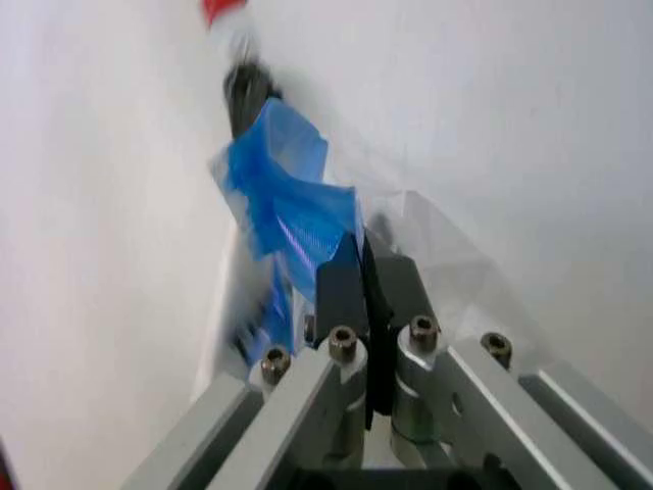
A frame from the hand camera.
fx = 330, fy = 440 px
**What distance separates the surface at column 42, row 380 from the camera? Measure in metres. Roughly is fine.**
0.58

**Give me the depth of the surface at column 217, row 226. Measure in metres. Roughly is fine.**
0.39

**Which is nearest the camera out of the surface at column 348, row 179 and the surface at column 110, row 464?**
surface at column 348, row 179

